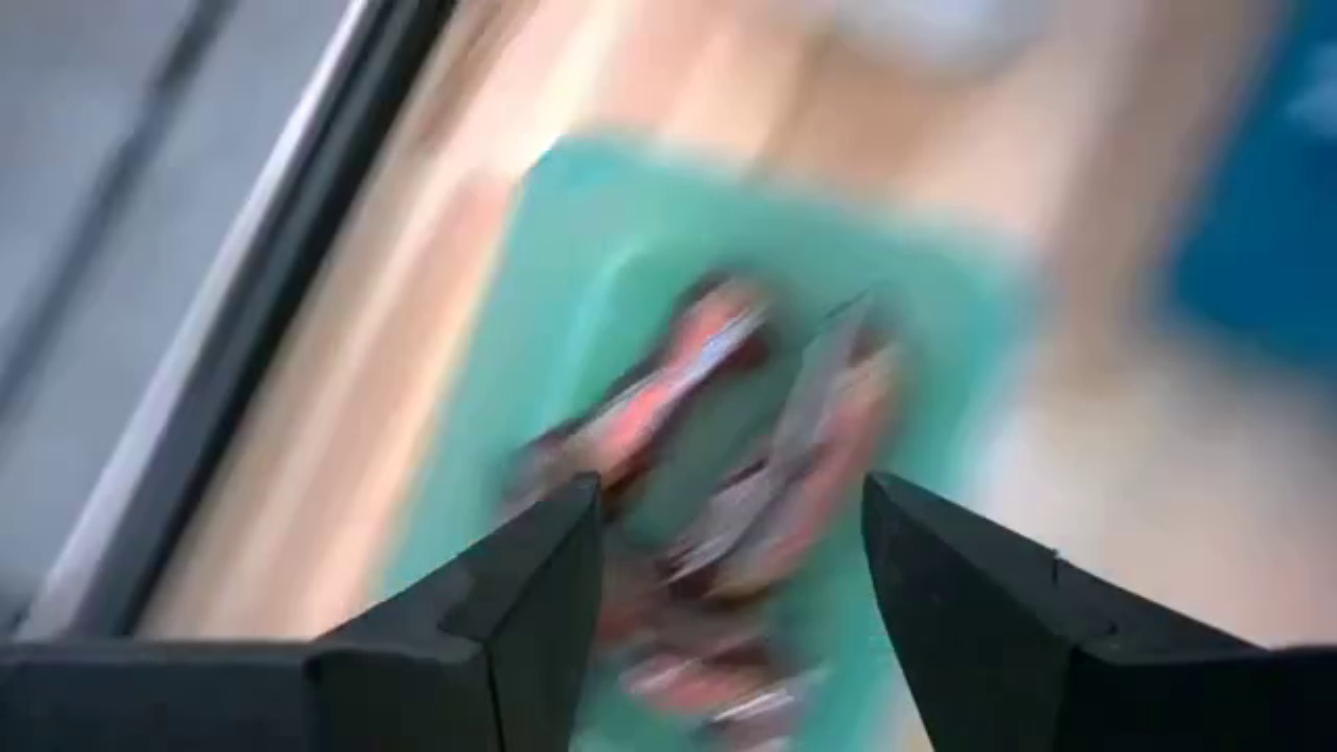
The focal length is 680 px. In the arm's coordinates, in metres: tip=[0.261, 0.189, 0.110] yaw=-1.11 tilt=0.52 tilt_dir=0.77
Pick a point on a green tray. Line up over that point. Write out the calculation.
Green tray: at (592, 268)
Where the gripper would land: (762, 493)
Offset right in the image ≈ -0.059 m
Offset up in the image ≈ 0.077 m
Image right, in the arm's axes = (cos(yaw), sin(yaw)) = (cos(-1.11), sin(-1.11)) = (0.445, -0.896)
Image up, in the arm's axes = (-sin(yaw), cos(yaw)) = (0.896, 0.445)
Move = offset right · image right + offset up · image up = -0.059 · (0.445, -0.896) + 0.077 · (0.896, 0.445) = (0.043, 0.087) m
New position = tip + move = (0.261, 0.189) + (0.043, 0.087) = (0.304, 0.276) m
Distance to move = √(0.043² + 0.087²) = 0.097 m
Lined up before moving (within 0.02 m)? 0.097 ≥ 0.02, so no
